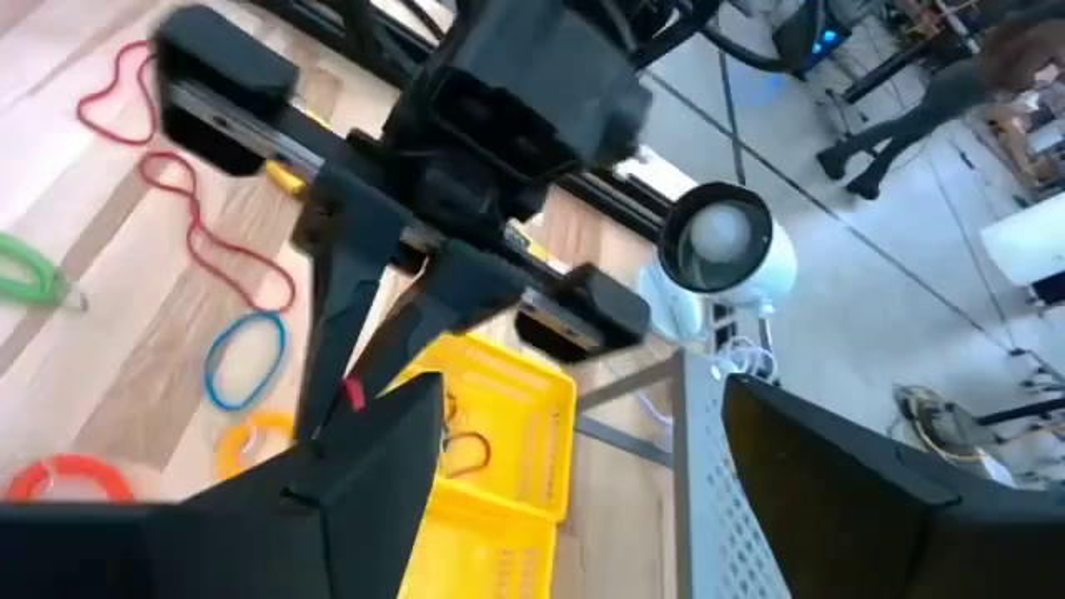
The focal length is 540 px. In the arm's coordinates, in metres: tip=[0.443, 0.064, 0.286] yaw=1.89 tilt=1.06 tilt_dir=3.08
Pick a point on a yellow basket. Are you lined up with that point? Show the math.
Yellow basket: pixel (483, 556)
Spot straight below the gripper: (270, 566)
Gap right in the image ~ 0.140 m
Gap up in the image ~ 0.017 m
Image right, in the arm's axes = (cos(yaw), sin(yaw)) = (cos(1.89), sin(1.89)) = (-0.314, 0.949)
Image up, in the arm's axes = (-sin(yaw), cos(yaw)) = (-0.949, -0.314)
Move = gap right * image right + gap up * image up = 0.140 * (-0.314, 0.949) + 0.017 * (-0.949, -0.314) = (-0.060, 0.128) m
Target = tip + move = (0.443, 0.064) + (-0.060, 0.128) = (0.383, 0.192) m
Length of the move = sqrt((-0.060)**2 + 0.128**2) = 0.141 m
Lined up (within 0.02 m)? 0.141 >= 0.02, so no
